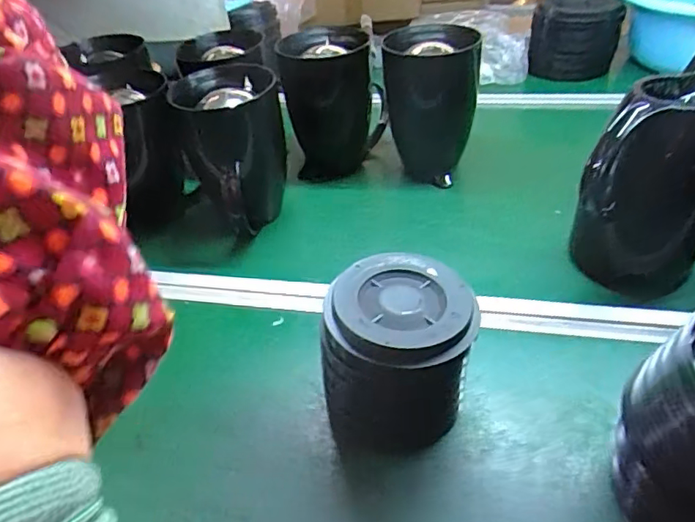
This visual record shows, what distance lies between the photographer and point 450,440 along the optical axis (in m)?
0.463

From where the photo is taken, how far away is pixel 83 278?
0.444ft

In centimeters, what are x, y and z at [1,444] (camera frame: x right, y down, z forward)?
(-7.2, 3.8, 11.2)

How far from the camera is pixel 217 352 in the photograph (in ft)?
1.825

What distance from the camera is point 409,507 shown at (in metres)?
0.428

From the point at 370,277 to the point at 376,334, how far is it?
6.6cm

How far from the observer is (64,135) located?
0.572 ft

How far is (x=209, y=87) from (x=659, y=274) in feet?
1.919

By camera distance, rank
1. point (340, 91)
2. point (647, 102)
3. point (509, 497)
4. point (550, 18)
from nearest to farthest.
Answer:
point (509, 497) < point (647, 102) < point (340, 91) < point (550, 18)

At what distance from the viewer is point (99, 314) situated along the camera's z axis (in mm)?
140

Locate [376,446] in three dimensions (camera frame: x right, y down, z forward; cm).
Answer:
(2.5, 15.9, 46.6)

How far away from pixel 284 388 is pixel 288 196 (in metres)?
0.344

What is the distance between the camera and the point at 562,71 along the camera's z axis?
3.430 ft

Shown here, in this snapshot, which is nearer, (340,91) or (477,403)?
(477,403)

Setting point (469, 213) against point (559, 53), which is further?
point (559, 53)

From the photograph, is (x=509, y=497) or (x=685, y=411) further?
(x=509, y=497)

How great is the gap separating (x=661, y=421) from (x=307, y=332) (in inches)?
12.88

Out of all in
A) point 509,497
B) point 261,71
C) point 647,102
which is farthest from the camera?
point 261,71

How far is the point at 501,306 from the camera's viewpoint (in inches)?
22.76

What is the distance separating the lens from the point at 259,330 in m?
0.581

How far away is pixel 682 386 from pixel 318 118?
687 millimetres

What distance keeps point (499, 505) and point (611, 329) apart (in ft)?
0.726

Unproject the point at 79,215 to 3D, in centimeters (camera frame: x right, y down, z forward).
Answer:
(-6.8, -1.1, 13.7)
